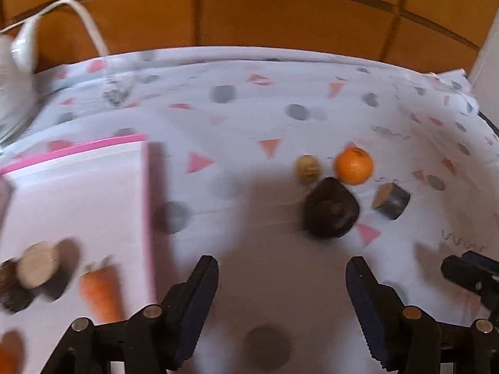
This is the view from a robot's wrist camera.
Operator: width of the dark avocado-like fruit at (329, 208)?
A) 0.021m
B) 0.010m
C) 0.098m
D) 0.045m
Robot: D
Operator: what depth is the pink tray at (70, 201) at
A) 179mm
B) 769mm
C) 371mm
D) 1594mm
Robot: A
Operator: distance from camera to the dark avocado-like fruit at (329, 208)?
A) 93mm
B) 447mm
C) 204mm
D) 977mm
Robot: C
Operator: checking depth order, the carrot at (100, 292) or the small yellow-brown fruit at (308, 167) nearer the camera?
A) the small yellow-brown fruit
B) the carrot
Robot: B
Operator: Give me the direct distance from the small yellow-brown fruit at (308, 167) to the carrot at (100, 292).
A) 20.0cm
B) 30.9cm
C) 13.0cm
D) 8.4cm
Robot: A
